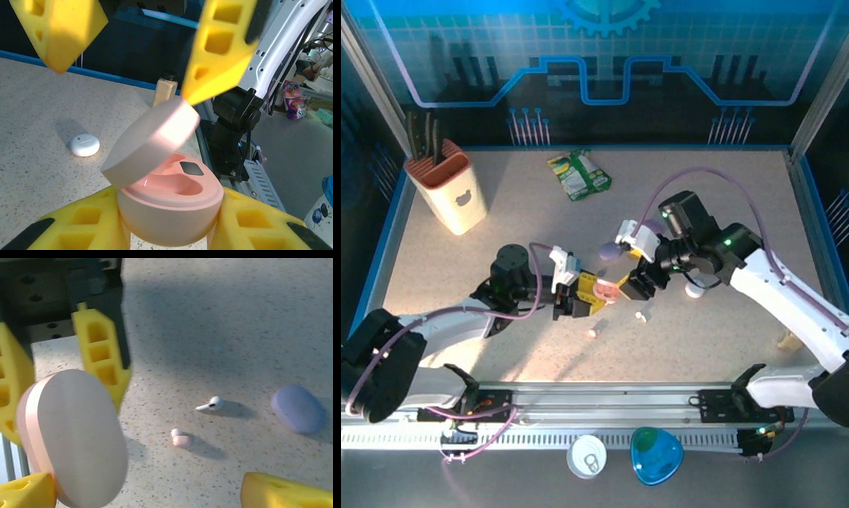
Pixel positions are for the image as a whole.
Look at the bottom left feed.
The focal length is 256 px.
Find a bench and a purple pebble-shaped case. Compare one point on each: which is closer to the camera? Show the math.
Bench: pixel (228, 317), depth: about 35.6 cm
Purple pebble-shaped case: pixel (298, 408), depth: about 28.0 cm
Compare the depths: 28.0 < 35.6
Closer: purple pebble-shaped case
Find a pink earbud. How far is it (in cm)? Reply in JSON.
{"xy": [180, 440], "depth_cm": 29.8}
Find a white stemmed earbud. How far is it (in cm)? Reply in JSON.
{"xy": [209, 405], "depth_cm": 30.8}
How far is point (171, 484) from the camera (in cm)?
29.6
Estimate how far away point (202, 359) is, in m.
0.34
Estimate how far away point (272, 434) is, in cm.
30.0
